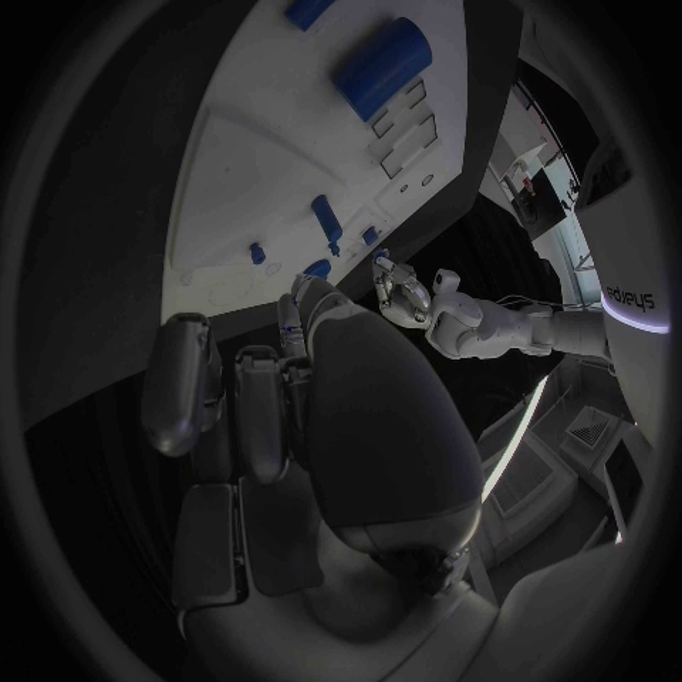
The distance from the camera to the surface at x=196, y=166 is 8 cm.
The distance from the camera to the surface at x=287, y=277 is 30 cm.
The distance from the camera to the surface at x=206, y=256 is 14 cm.
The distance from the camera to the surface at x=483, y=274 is 101 cm.
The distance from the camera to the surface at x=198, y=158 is 7 cm.
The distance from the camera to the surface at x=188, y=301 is 18 cm.
